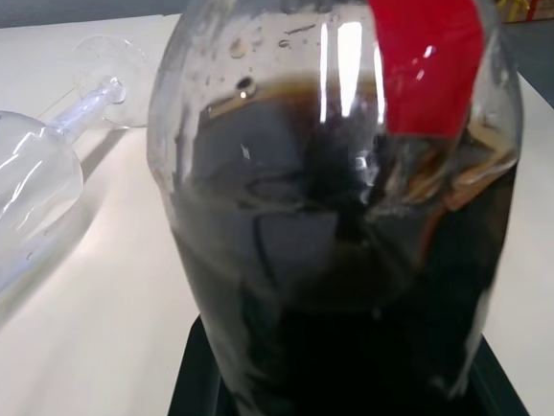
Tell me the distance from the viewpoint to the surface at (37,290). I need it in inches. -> Roughly 7.4 inches
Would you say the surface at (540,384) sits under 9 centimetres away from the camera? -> No
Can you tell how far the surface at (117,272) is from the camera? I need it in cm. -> Roughly 19.1 centimetres
